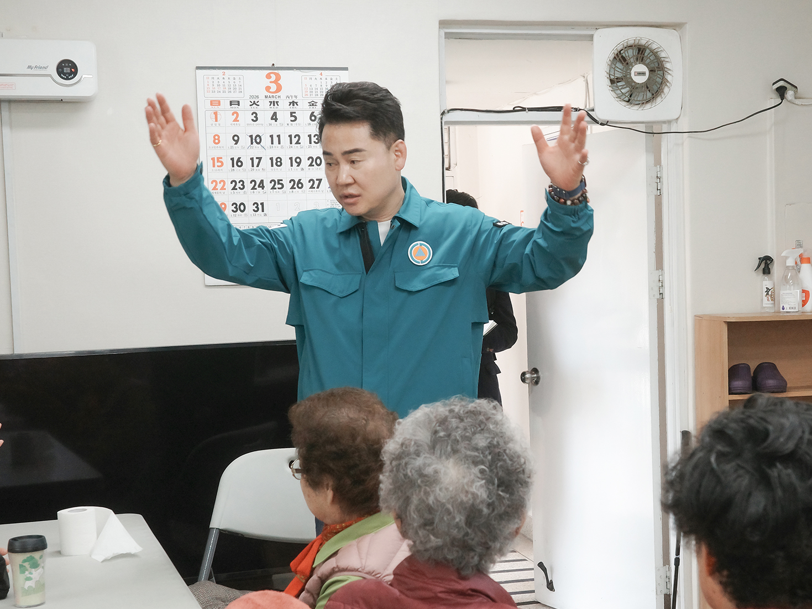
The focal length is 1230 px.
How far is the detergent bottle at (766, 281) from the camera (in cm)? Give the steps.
Opposite edges: (764, 255), (766, 311)
Real size ≈ 21.6 cm
Size in the image = √((766 − 764)² + (311 − 255)²) = 56 px
Depth = focal length × real size ÷ size in the image = 1230 × 21.6 ÷ 56 = 474.4 cm
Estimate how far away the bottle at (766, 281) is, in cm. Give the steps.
Opposite edges: (764, 255), (767, 312)
Real size ≈ 21.8 cm
Size in the image = √((767 − 764)² + (312 − 255)²) = 57 px
Depth = focal length × real size ÷ size in the image = 1230 × 21.8 ÷ 57 = 470.4 cm
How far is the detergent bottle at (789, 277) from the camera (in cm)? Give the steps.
Opposite edges: (790, 249), (790, 313)
Real size ≈ 24.4 cm
Size in the image = 313 − 249 = 64 px
Depth = focal length × real size ÷ size in the image = 1230 × 24.4 ÷ 64 = 468.9 cm
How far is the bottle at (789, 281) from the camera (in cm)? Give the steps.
Opposite edges: (790, 250), (790, 313)
Real size ≈ 24.3 cm
Size in the image = 313 − 250 = 63 px
Depth = focal length × real size ÷ size in the image = 1230 × 24.3 ÷ 63 = 474.4 cm
